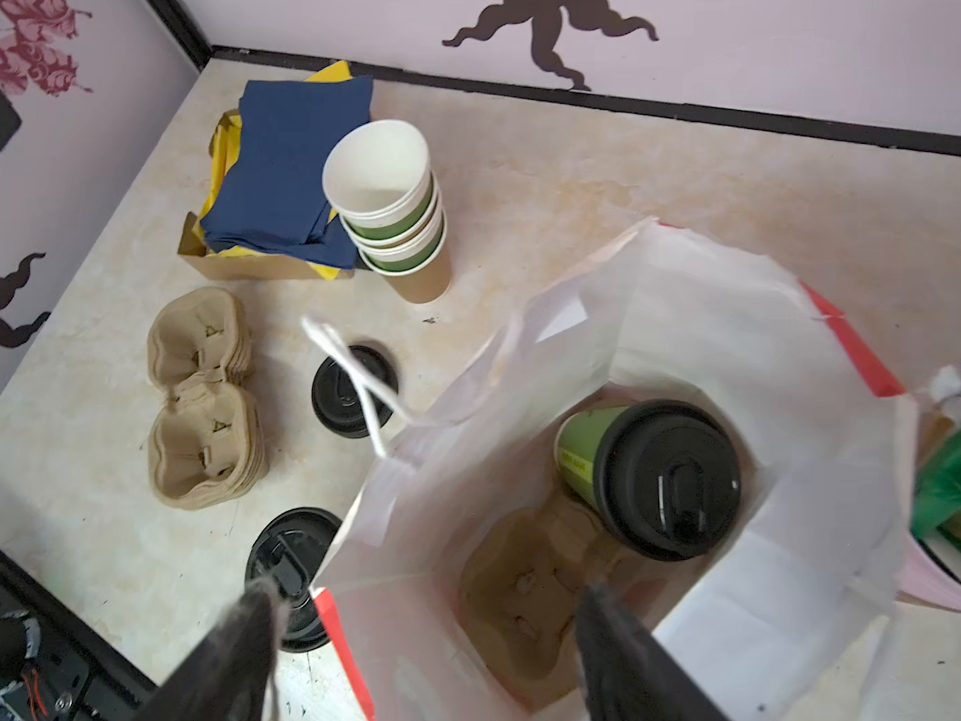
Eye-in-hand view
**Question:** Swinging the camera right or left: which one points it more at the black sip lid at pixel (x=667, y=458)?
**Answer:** right

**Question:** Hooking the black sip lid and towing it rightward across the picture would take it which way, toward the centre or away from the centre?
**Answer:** away from the centre

